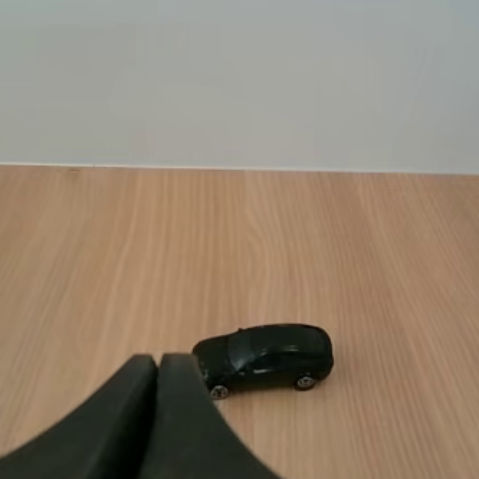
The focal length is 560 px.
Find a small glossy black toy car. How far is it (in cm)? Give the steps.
Pixel: (274, 354)
Endpoints: (260, 327), (266, 384)
Size in pixels = √((266 − 260)² + (384 − 327)²) = 57 px
True size ≈ 2.6 cm
Distance from the camera = focal length × true size ÷ size in pixels = 560 × 2.6 ÷ 57 = 25.5 cm
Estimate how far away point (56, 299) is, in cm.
31.3
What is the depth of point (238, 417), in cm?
25.2
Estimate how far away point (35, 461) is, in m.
0.07
